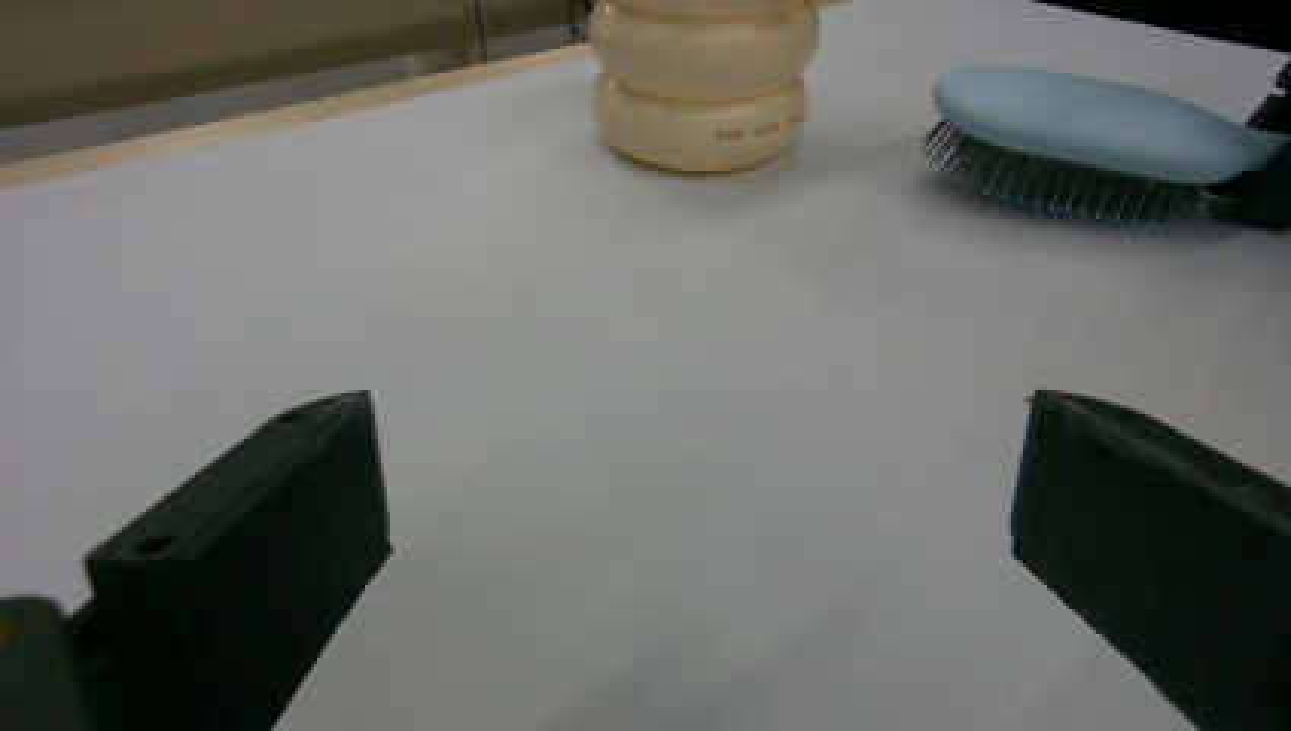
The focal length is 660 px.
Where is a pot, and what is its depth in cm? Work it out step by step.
Location: (707, 92)
Edge pixels: (595, 86), (802, 86)
Apparent size = 802 − 595 = 207 px
Actual size ≈ 9.4 cm
Distance = focal length × actual size / apparent size = 660 × 9.4 / 207 = 30.0 cm
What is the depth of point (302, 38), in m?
1.416
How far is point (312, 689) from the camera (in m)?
0.134
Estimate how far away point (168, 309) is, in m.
0.229
